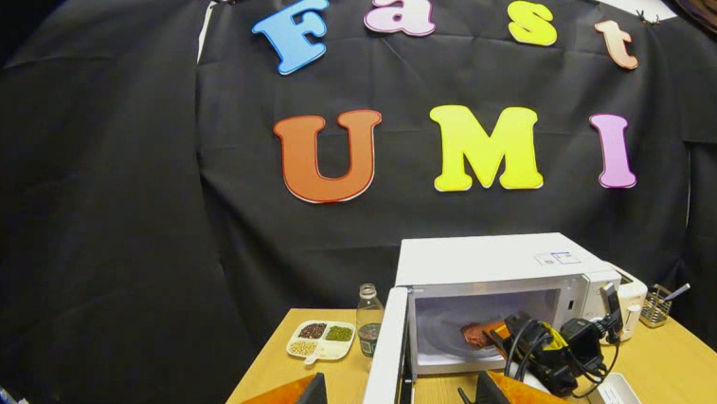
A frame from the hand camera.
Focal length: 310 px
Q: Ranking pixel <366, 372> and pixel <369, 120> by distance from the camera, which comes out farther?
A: Pixel <369, 120> is further.
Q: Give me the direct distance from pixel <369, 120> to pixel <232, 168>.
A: I get 41.8 centimeters.
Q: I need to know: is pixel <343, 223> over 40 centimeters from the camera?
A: Yep.
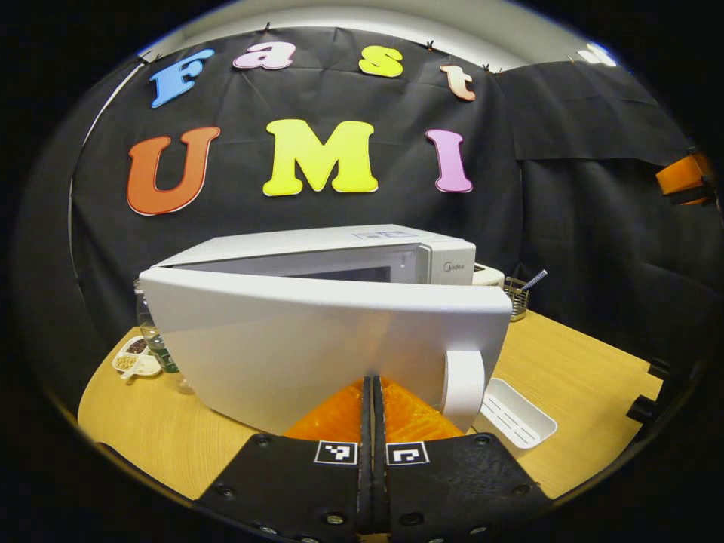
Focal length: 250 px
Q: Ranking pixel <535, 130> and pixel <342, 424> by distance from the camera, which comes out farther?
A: Pixel <535, 130> is further.
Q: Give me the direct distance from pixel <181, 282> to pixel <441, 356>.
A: I get 18.5 centimeters.
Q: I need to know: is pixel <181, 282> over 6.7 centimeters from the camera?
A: Yep.
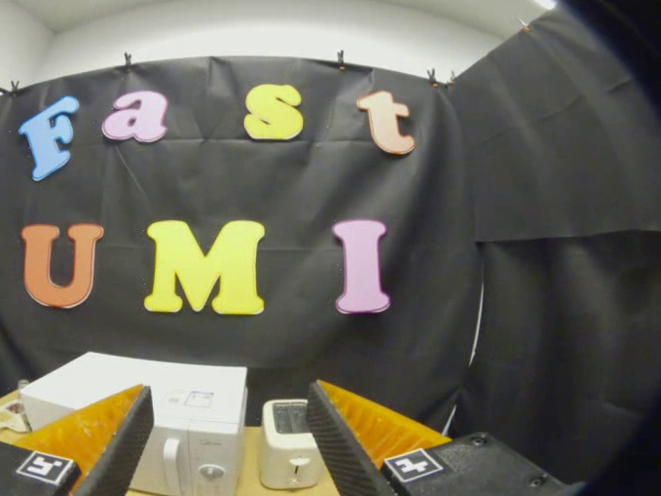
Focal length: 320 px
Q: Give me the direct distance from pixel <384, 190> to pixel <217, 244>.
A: I get 56.5 centimeters.
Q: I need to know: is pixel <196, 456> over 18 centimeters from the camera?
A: Yep.
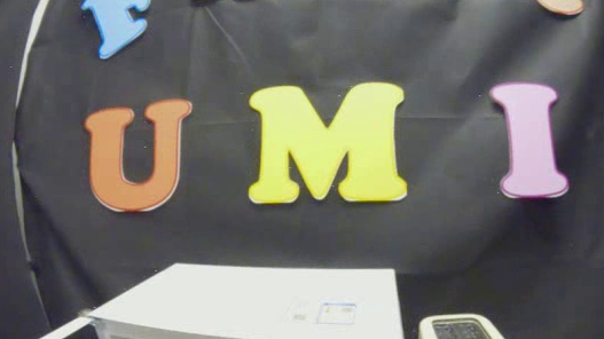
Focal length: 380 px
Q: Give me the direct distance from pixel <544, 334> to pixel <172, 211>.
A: I get 100.3 centimeters.
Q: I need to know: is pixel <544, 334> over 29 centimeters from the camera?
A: Yep.
